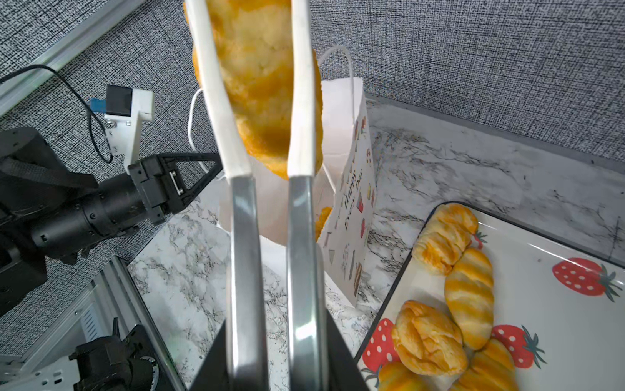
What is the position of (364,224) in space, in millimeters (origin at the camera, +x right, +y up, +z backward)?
(83, -43, -448)

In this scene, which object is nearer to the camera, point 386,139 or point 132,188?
point 132,188

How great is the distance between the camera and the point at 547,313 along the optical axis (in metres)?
0.405

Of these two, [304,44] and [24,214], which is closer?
[304,44]

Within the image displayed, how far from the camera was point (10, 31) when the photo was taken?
346 millimetres

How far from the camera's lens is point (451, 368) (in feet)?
1.220

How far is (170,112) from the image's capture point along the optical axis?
1.982ft

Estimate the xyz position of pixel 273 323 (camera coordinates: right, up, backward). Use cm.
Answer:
(-7.3, -21.4, -47.8)

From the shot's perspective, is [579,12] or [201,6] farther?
[579,12]

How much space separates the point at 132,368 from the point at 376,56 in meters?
0.775

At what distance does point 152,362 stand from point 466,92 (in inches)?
31.56

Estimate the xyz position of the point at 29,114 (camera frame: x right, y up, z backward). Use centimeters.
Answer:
(-52.1, 13.8, -40.6)

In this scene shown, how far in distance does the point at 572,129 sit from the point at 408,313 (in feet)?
1.402

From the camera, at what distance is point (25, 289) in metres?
0.220

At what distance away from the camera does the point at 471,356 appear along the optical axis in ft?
1.273

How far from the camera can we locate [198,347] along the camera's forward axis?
19.12 inches

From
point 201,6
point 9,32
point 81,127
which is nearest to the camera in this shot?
point 201,6

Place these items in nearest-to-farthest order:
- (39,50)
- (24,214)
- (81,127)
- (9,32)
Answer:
1. (24,214)
2. (9,32)
3. (39,50)
4. (81,127)

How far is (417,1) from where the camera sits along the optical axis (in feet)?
1.589

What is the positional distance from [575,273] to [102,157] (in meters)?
0.862

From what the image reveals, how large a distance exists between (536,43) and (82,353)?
0.837 metres

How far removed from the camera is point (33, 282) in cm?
22.2

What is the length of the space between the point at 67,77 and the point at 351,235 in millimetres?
583
